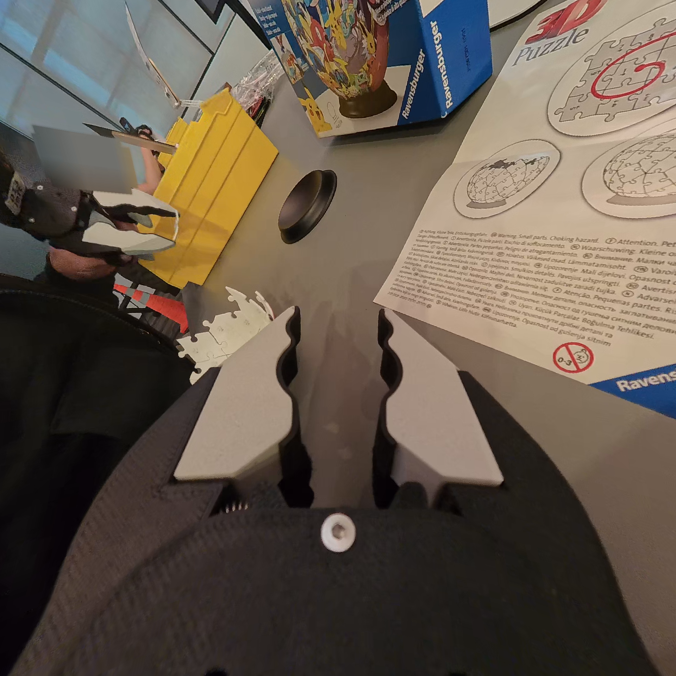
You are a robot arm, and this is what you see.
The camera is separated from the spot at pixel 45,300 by 12.4 inches.
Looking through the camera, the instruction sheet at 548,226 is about 5.1 inches away.
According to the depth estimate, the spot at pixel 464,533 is 2.0 inches from the camera.
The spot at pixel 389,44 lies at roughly 7.1 inches from the camera.
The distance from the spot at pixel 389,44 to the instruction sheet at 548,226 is 6.2 inches.
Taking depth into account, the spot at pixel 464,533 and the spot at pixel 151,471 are 2.5 inches apart.
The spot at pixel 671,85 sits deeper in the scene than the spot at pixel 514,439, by 1.8 inches.
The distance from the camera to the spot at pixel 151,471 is 2.5 inches.
